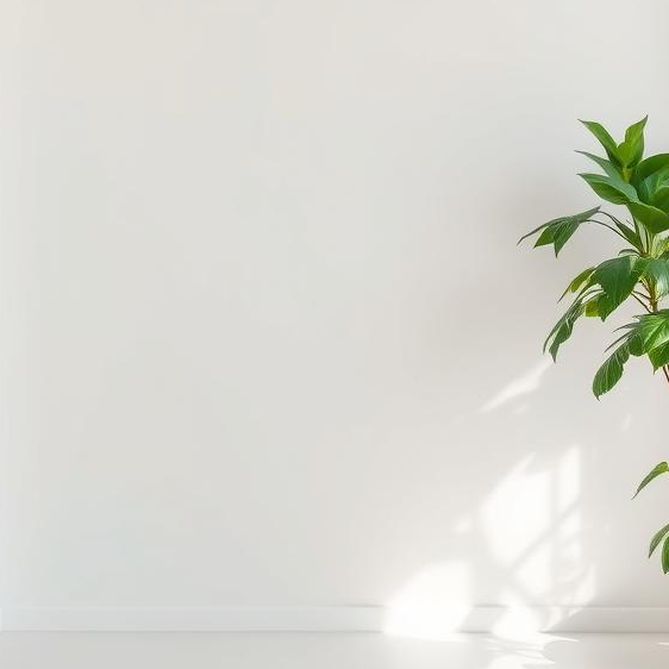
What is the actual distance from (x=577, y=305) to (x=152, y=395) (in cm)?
151

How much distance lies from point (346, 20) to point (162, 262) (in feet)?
3.46

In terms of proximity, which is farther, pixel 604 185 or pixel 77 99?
pixel 77 99

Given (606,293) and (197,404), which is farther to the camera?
(197,404)

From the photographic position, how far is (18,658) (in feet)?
12.0

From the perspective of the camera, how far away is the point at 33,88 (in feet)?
12.9

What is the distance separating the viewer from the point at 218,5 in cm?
387

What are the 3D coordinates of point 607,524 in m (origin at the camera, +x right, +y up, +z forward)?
(0.95, -0.66, 3.81)

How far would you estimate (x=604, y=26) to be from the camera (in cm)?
377

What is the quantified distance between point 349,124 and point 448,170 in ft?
1.24

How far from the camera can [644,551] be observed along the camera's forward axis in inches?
149

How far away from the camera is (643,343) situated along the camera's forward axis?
3041mm

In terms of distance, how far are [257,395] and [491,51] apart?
1.44 meters

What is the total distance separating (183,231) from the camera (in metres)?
3.91

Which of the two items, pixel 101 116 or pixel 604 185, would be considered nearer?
pixel 604 185

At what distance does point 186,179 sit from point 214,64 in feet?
1.34

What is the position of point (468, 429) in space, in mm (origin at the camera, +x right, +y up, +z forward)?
(464, -327, 3834)

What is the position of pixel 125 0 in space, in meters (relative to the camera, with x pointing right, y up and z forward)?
(-0.72, 1.16, 3.90)

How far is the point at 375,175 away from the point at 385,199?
89 mm

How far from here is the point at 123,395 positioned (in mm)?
3946

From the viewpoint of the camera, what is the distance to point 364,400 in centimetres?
387
